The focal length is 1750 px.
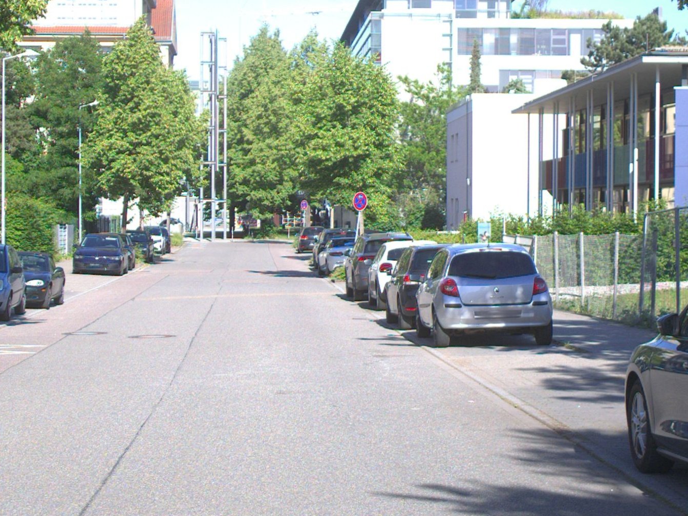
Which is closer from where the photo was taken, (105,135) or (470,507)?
(470,507)

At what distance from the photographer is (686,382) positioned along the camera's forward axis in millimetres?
10838

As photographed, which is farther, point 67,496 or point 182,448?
point 182,448

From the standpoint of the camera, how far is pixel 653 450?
11833 millimetres

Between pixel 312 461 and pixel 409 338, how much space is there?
15.3 meters

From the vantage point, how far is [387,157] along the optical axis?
190 feet

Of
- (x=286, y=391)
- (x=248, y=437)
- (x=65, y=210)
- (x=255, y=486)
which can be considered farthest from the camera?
(x=65, y=210)

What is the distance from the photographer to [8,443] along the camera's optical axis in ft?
44.8

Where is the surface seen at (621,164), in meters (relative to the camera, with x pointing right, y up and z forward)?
(9.99, 3.36, 63.54)

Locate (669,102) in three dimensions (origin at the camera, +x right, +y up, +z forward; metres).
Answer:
(12.54, 5.98, 68.15)

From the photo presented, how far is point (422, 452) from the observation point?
516 inches

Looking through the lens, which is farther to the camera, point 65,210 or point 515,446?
point 65,210

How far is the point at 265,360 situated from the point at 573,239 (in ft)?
52.3

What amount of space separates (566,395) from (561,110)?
61.5 m

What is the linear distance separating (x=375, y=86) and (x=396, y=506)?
155 feet

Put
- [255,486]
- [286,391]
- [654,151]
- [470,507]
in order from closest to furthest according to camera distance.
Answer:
[470,507], [255,486], [286,391], [654,151]

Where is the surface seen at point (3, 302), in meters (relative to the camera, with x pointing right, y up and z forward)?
(-6.43, -0.83, 32.94)

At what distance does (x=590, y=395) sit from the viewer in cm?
1762

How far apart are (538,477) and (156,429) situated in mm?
3946

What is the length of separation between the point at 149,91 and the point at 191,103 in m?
1.84

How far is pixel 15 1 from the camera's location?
2479 centimetres

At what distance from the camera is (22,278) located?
33401 mm

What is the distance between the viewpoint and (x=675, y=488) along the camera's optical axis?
1134 cm
